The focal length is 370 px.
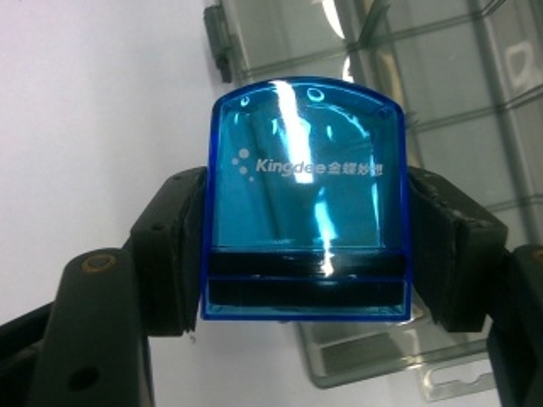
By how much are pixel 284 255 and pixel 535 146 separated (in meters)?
0.156

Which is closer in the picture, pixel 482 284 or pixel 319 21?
pixel 482 284

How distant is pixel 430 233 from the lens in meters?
0.081

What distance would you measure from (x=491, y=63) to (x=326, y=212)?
0.516 ft

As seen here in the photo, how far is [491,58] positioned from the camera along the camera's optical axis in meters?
0.184

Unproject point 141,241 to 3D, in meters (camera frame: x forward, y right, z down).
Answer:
(0.071, -0.025, 0.007)

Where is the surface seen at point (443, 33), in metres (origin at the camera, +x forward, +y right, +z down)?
(0.185, 0.088, -0.087)

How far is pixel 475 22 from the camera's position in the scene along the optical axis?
7.27 inches

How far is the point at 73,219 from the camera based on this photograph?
0.195 metres

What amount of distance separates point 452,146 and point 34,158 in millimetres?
218

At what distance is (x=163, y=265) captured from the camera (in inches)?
2.81

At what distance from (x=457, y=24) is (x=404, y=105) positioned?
4.9cm

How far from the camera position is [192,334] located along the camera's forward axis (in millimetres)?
191

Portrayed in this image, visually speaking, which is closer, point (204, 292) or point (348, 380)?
point (204, 292)

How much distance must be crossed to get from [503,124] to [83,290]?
0.198m

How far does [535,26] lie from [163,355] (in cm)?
23.7

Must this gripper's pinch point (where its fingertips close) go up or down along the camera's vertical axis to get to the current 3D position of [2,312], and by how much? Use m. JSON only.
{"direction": "down", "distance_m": 0.052}

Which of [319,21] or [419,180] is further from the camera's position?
[319,21]

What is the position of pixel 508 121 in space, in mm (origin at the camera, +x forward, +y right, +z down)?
(182, 118, -41)

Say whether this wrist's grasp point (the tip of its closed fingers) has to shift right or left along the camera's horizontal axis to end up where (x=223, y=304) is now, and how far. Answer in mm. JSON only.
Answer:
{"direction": "left", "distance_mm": 21}

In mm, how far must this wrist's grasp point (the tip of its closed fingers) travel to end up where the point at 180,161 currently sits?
102

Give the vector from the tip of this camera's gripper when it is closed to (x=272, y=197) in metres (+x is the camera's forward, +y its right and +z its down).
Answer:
(-0.026, -0.009, -0.008)

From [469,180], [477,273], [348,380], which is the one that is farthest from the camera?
[469,180]

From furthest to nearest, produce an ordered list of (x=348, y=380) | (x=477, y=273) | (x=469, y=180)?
(x=469, y=180) → (x=348, y=380) → (x=477, y=273)

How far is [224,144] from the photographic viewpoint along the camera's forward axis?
0.086 metres

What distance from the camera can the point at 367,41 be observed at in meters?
0.185

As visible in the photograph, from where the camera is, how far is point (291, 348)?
0.188 meters
